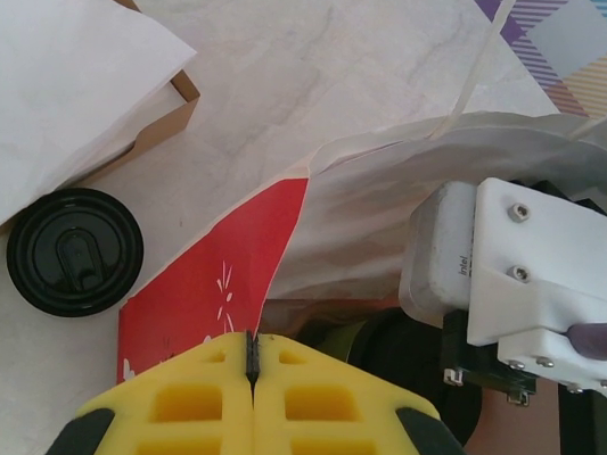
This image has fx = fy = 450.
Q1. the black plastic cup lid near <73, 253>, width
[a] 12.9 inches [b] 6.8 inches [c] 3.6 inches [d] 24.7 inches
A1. c

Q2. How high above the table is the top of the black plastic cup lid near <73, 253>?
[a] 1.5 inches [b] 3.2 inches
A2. a

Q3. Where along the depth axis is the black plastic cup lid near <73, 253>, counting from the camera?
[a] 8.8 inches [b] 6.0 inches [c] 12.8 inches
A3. c

